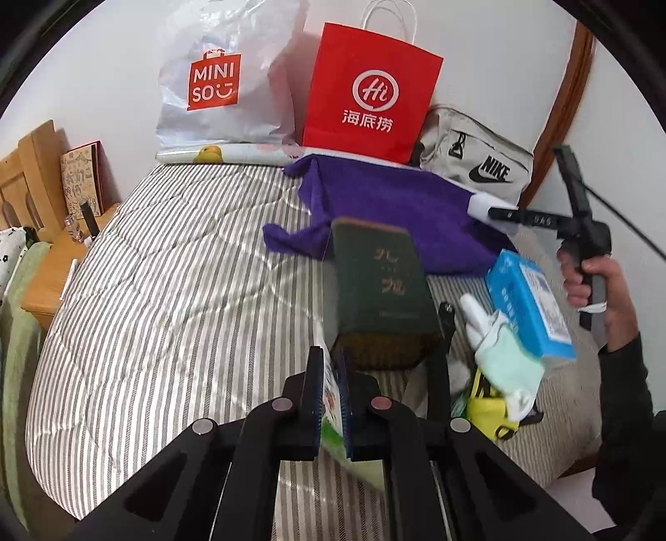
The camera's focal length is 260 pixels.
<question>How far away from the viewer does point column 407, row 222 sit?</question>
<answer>353 millimeters</answer>
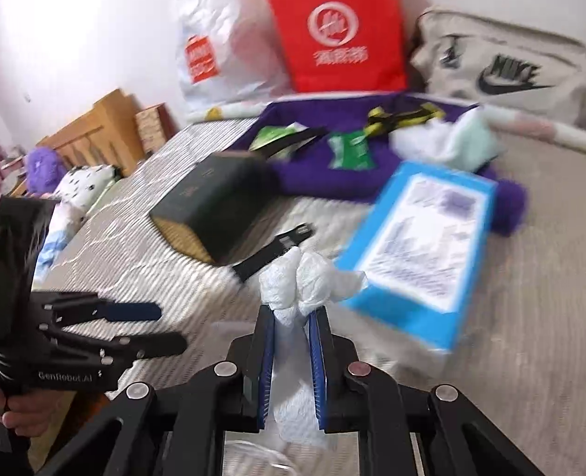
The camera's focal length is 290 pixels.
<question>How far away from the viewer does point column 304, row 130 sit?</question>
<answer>393 millimeters</answer>
